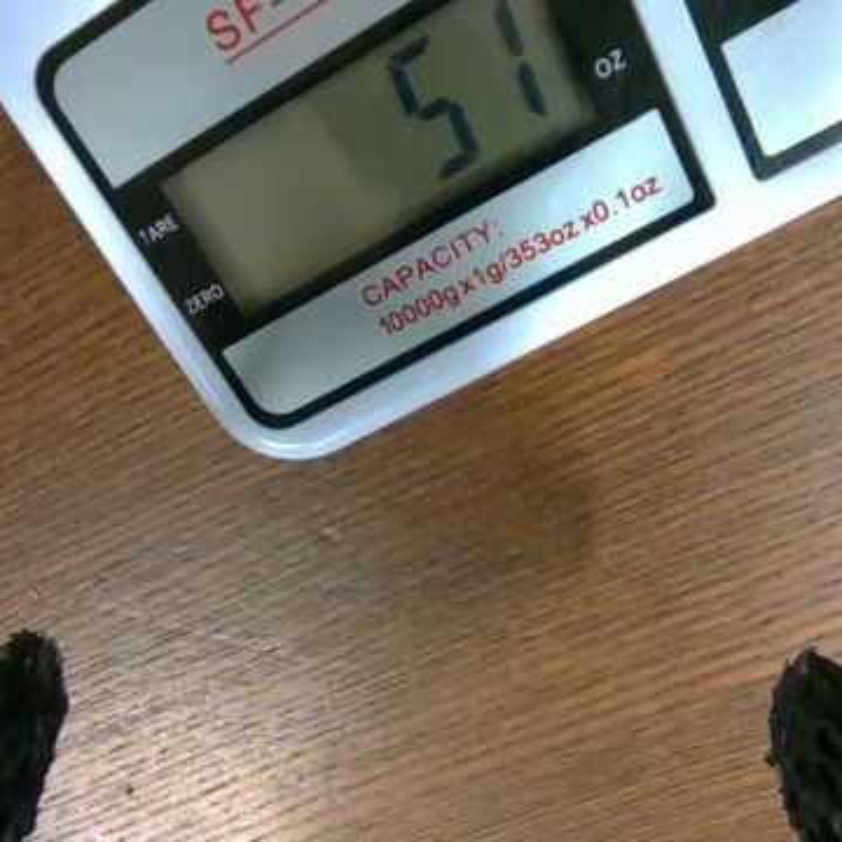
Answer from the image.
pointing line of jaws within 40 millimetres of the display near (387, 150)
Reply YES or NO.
NO.
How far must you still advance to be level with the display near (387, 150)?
2.9 centimetres.
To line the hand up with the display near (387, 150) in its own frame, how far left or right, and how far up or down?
Left by 0.5 centimetres, then up by 6.1 centimetres.
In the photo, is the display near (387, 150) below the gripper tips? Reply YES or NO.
NO.
